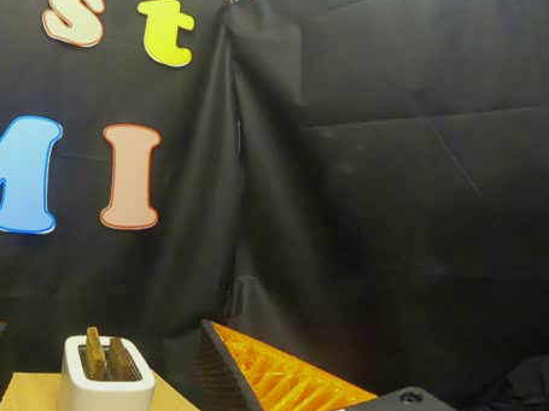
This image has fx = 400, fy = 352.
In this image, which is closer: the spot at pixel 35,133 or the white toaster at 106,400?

white toaster at 106,400

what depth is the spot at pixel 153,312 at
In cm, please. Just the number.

96.5

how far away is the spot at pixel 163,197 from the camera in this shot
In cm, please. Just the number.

98.1

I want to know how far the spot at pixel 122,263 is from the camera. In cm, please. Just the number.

90.1

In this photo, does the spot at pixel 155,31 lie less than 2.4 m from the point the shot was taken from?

yes

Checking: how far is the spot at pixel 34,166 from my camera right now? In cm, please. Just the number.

74.0

